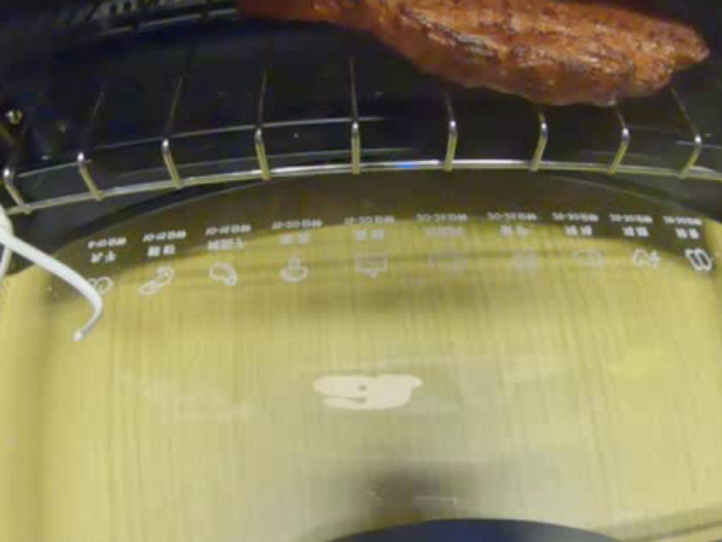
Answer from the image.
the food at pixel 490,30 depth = 4.8 inches
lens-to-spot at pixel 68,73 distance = 5.3 inches
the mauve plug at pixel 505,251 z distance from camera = can't see any mauve plug
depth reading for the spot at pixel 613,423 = 5.9 inches
